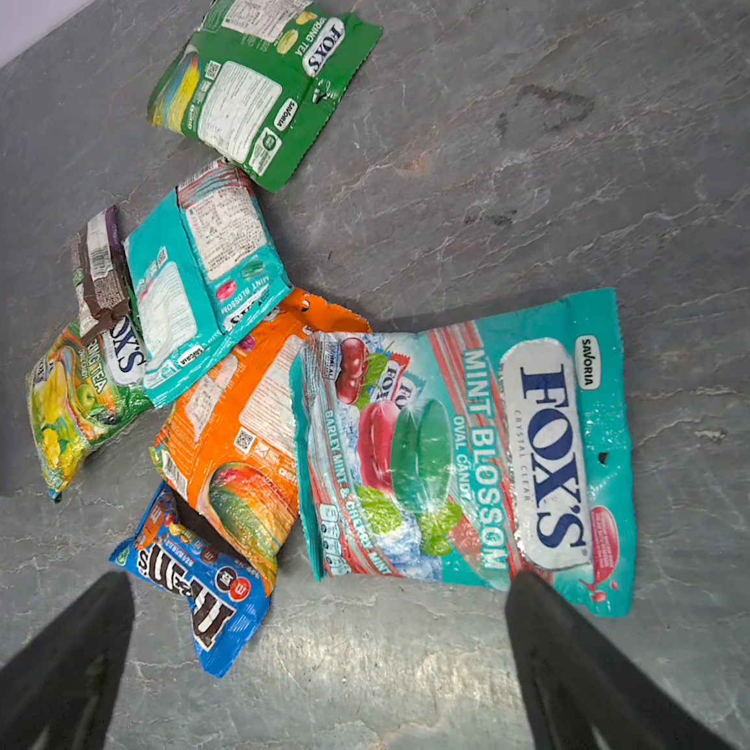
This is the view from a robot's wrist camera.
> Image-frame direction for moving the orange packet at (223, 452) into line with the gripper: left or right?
right
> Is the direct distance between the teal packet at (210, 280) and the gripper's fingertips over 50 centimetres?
no
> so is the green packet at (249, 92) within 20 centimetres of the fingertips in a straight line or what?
no
